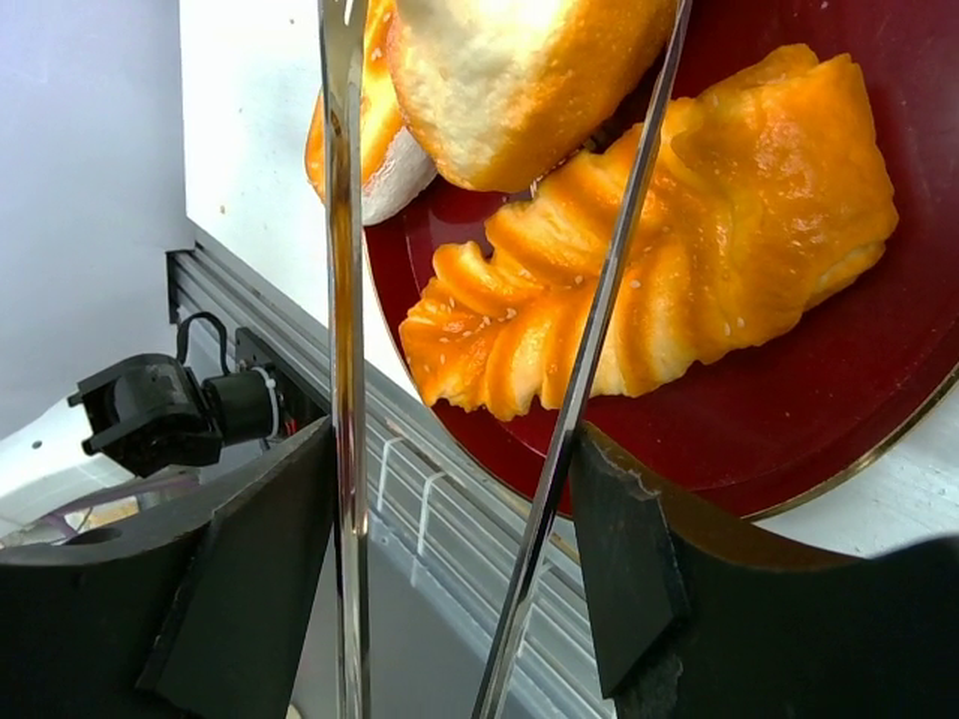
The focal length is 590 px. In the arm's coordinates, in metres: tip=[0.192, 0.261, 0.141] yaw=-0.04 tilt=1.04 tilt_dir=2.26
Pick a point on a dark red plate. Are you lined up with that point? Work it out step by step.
Dark red plate: at (757, 427)
Going straight down, the gripper lands at: (652, 385)
Gap right in the picture ≈ 0.024 m
Gap up in the picture ≈ -0.016 m
Picture right, in the arm's axes = (cos(yaw), sin(yaw)) = (cos(-0.04), sin(-0.04)) = (0.999, -0.040)
Picture up, in the arm's axes = (-sin(yaw), cos(yaw)) = (0.040, 0.999)
Move = gap right * picture right + gap up * picture up = 0.024 * (0.999, -0.040) + (-0.016) * (0.040, 0.999) = (0.023, -0.017) m
New position = tip + move = (0.192, 0.261) + (0.023, -0.017) = (0.215, 0.244) m
Distance to move = sqrt(0.023^2 + (-0.017)^2) = 0.029 m
Lined up (within 0.02 m)? 0.029 >= 0.02, so no
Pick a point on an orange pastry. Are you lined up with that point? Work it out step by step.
Orange pastry: at (770, 210)
Going straight down, the gripper lands at: (652, 385)
Gap right in the picture ≈ 0.040 m
Gap up in the picture ≈ 0.058 m
Picture right, in the arm's axes = (cos(yaw), sin(yaw)) = (cos(-0.04), sin(-0.04)) = (0.999, -0.040)
Picture up, in the arm's axes = (-sin(yaw), cos(yaw)) = (0.040, 0.999)
Move = gap right * picture right + gap up * picture up = 0.040 * (0.999, -0.040) + 0.058 * (0.040, 0.999) = (0.042, 0.056) m
New position = tip + move = (0.192, 0.261) + (0.042, 0.056) = (0.234, 0.317) m
Distance to move = sqrt(0.042^2 + 0.056^2) = 0.070 m
Lined up (within 0.02 m)? 0.070 >= 0.02, so no
